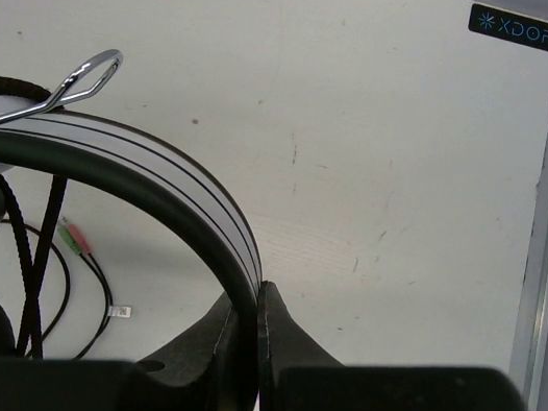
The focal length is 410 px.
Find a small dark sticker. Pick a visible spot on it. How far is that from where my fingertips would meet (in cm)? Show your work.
Where the fingertips would meet: pixel (252, 292), depth ~ 14.9 cm
Small dark sticker: pixel (500, 24), depth ~ 46.5 cm
Forward = object depth - fingertip depth = 46.5 - 14.9 = 31.6 cm
Right of the fingertips ~ 27.2 cm
Down from the fingertips ~ -27.3 cm
Straight-line distance = sqrt(forward**2 + right**2 + down**2) = sqrt(31.6**2 + 27.2**2 + (-27.3)**2) = 49.8 cm
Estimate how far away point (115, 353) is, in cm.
41.4
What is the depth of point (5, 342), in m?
0.184
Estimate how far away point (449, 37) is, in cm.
46.0
